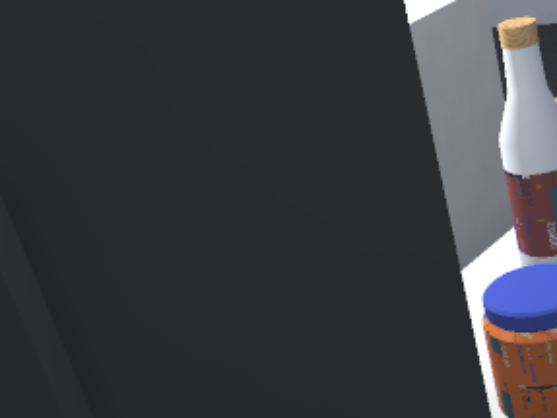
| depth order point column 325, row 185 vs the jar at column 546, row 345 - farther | The jar at column 546, row 345 |
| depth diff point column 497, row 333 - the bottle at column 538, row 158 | -5.3 inches |
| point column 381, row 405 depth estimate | 24.6 inches |
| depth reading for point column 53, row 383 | 25.6 inches |
